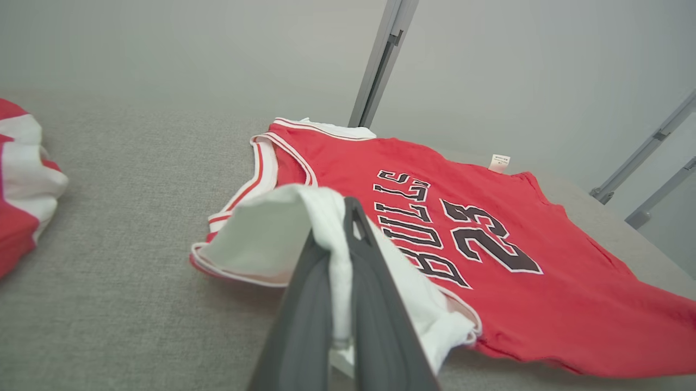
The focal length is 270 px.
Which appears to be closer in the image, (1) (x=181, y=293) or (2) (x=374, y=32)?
(1) (x=181, y=293)

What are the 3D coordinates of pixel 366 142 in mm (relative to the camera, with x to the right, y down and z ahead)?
(28, -66, 384)

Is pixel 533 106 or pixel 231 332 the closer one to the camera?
pixel 231 332

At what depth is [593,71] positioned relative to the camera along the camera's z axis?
28.78 inches

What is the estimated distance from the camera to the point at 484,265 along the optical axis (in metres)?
0.25

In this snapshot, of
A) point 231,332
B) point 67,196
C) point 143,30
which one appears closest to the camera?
point 231,332

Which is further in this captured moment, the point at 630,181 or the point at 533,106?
the point at 630,181

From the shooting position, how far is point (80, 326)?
13.4 centimetres

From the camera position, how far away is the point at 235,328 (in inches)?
6.13

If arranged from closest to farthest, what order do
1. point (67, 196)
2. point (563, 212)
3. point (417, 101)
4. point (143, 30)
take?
1. point (67, 196)
2. point (563, 212)
3. point (143, 30)
4. point (417, 101)

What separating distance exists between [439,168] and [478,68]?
474 mm

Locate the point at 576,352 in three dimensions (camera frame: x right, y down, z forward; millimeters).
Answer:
(180, 129, 198)

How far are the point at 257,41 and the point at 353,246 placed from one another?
2.055ft

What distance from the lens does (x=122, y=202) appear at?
0.20 m

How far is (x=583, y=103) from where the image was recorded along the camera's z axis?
0.80 m

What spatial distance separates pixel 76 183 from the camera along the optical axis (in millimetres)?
201

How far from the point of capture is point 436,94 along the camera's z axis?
715 millimetres

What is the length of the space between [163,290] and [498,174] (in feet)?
1.43

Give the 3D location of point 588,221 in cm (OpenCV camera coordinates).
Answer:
(38.5, 5.3, 41.0)

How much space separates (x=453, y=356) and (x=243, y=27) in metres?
0.65

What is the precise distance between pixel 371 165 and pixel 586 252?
0.910 ft

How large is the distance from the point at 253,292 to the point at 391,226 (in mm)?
137

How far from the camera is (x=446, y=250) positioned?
25.1 cm
